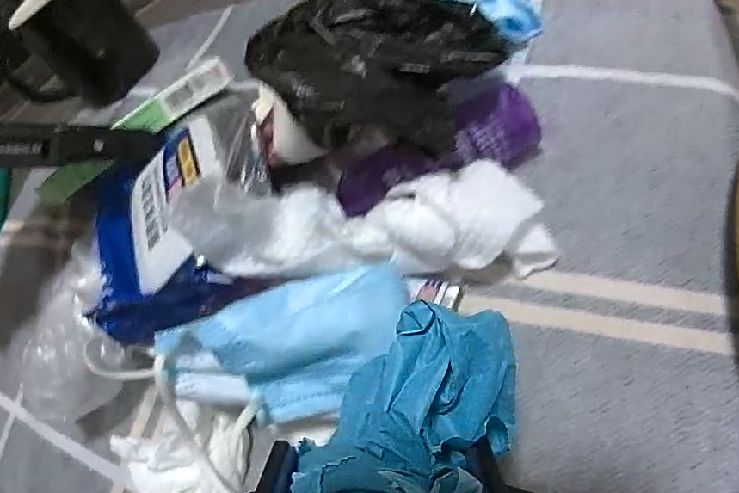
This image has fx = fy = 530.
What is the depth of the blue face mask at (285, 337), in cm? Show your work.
Actual size ≈ 4.3 cm
Edge pixels: (275, 287), (301, 418)
Size in pixels = √((301 - 275)² + (418 - 287)²) = 134 px
Distance from the camera = focal length × actual size / size in pixels = 530 × 4.3 / 134 = 17.0 cm
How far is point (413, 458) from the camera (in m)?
0.11
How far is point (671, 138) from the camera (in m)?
0.20
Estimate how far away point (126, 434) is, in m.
0.23
